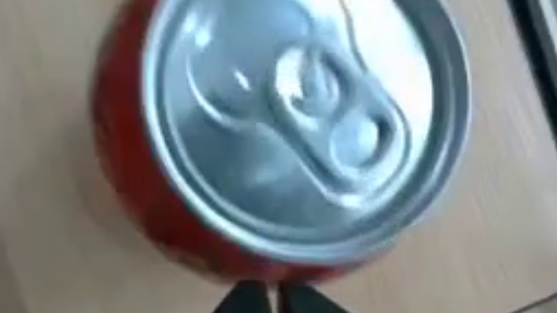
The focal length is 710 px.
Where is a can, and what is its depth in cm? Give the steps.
Pixel: (281, 93)
Endpoints: (93, 100), (470, 100)
Span in pixels = 470 - 93 = 377 px
Real span ≈ 6.2 cm
Depth = focal length × real span / span in pixels = 710 × 6.2 / 377 = 11.7 cm
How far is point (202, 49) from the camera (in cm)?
10.8
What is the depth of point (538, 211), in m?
0.259
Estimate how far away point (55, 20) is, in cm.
22.4
